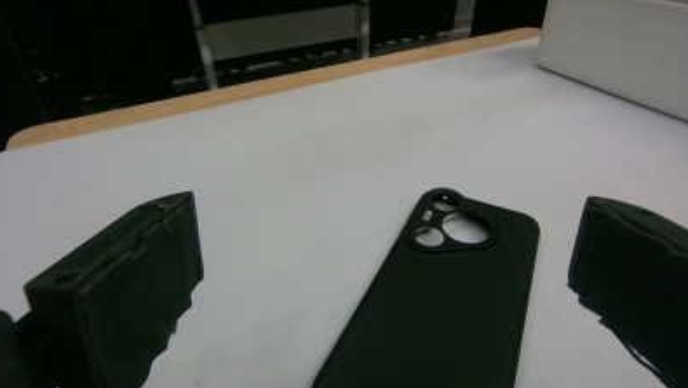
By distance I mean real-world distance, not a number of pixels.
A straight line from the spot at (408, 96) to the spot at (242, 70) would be 191 cm long.
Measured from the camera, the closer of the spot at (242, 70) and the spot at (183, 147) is the spot at (183, 147).
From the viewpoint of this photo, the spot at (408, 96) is 40 cm away.
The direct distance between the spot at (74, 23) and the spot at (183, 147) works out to 162 cm.
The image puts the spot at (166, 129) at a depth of 36 cm.
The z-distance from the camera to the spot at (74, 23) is 150 cm.
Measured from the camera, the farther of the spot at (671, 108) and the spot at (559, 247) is the spot at (671, 108).
